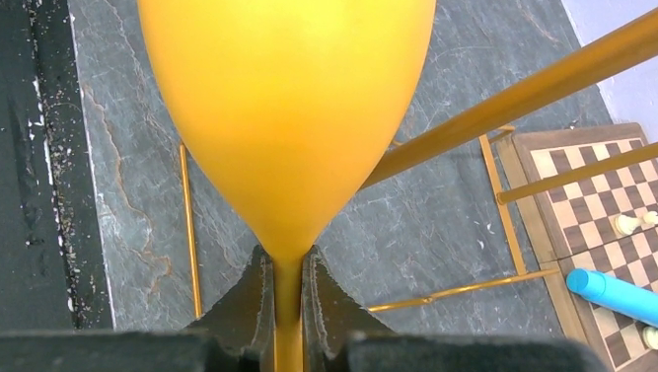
I'm wondering how far point x=502, y=164 is from point x=385, y=138.
[1] 0.435 meters
[2] 0.880 meters

1

Using depth, how far is point x=381, y=10 from point x=431, y=203?
[1] 0.216 meters
[2] 0.358 meters

2

Out of point x=385, y=138 and point x=502, y=164, which one is the farther away?
[1] point x=502, y=164
[2] point x=385, y=138

1

What's the range from the camera to point x=175, y=75?
[1] 0.318 meters
[2] 0.177 meters
[3] 0.099 meters

3

ok so point x=381, y=10 and point x=431, y=203, which one is further away from the camera in this shot
[1] point x=381, y=10
[2] point x=431, y=203

2

Which is nearer to the camera, would you say: point x=425, y=97 or point x=203, y=294?
[1] point x=425, y=97
[2] point x=203, y=294

2

I need the actual distance from point x=425, y=97 to point x=203, y=294, not the on-screen one.
[1] 0.191 meters
[2] 0.536 meters
[3] 0.320 meters

3

